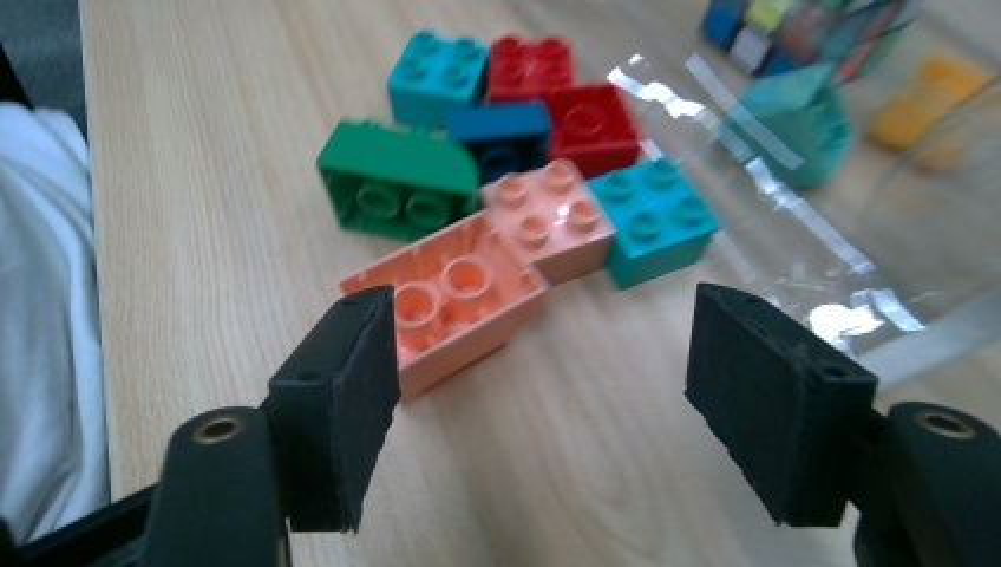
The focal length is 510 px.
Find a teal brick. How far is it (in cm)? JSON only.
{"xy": [664, 223], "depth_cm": 15.5}
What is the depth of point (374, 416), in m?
0.08
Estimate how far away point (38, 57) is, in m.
1.19
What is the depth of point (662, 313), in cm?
16.1
